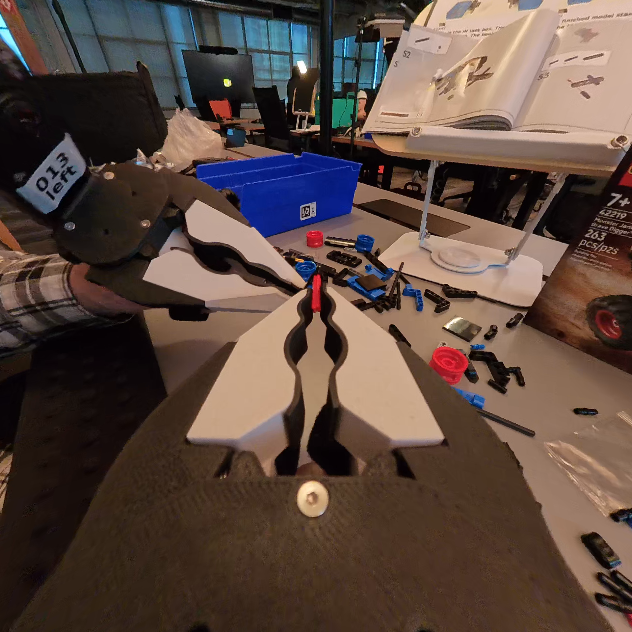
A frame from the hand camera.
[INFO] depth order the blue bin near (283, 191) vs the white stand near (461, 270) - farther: The blue bin.
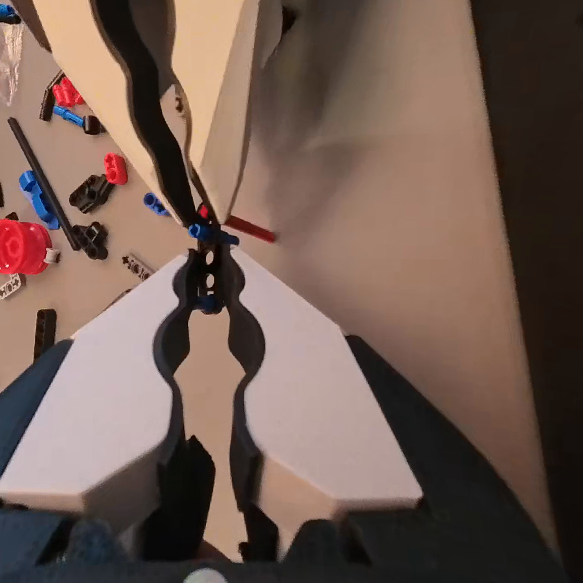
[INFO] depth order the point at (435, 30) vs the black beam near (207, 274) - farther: The point at (435, 30).
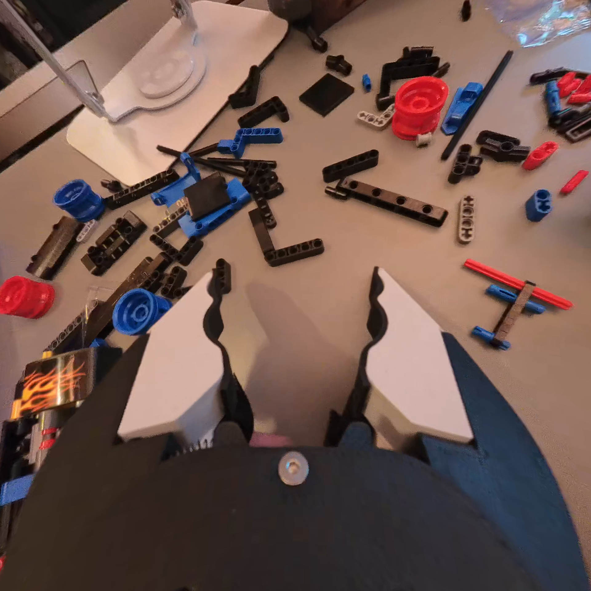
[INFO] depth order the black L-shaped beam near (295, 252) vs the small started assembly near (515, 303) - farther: The black L-shaped beam.
